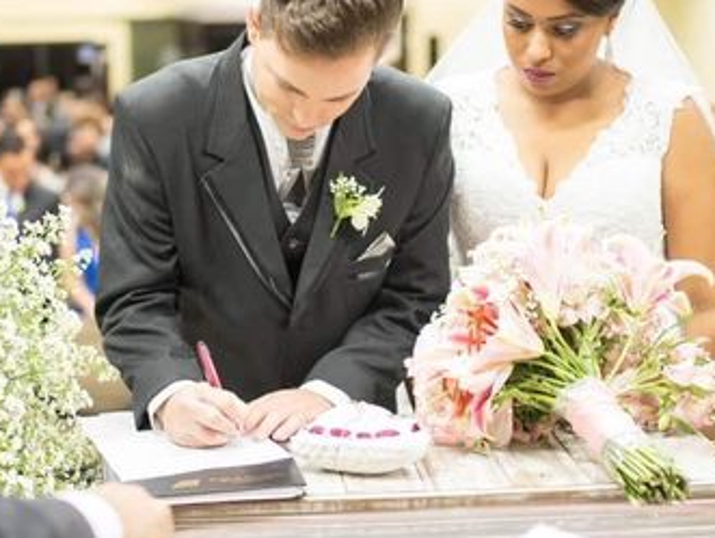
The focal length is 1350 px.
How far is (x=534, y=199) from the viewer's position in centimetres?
279

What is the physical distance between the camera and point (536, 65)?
2.72 metres

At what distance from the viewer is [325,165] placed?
2544mm

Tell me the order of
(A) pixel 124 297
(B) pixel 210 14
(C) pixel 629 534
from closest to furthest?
1. (C) pixel 629 534
2. (A) pixel 124 297
3. (B) pixel 210 14

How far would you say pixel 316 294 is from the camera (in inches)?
101

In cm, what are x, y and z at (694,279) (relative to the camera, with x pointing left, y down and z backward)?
(-65, 2, -267)

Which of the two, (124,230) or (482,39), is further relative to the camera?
(482,39)

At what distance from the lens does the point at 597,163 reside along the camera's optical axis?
2.83 meters

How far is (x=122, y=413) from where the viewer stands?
7.87ft

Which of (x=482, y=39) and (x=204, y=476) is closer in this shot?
(x=204, y=476)

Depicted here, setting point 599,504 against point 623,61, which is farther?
point 623,61

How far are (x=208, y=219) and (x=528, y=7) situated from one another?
2.45 ft

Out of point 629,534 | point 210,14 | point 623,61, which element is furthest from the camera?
point 210,14

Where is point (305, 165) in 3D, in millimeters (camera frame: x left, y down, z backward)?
(99, -198, -2579)

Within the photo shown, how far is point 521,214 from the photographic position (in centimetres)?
279

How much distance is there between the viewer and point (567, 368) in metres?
1.99

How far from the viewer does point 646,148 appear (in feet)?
9.28

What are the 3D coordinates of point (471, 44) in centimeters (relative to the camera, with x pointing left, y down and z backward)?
(-28, -55, -333)

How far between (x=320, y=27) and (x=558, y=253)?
1.86ft

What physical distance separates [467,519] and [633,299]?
19.5 inches

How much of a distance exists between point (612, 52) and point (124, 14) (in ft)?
82.2

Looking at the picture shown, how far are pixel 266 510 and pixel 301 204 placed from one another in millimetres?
939

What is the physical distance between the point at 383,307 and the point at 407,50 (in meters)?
25.6
